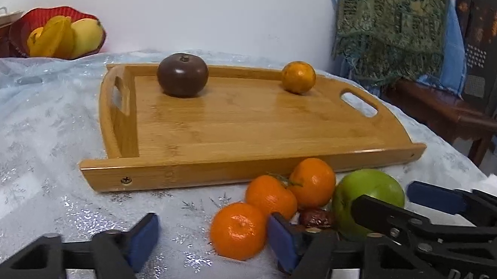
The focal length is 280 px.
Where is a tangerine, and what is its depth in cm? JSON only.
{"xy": [238, 227], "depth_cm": 16.0}
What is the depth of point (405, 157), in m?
0.279
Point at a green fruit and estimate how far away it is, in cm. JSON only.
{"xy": [374, 183], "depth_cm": 17.7}
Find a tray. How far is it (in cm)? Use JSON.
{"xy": [245, 129], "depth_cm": 28.8}
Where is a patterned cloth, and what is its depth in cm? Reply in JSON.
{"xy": [390, 19], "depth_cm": 71.6}
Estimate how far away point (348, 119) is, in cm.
35.8
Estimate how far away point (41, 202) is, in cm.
17.7
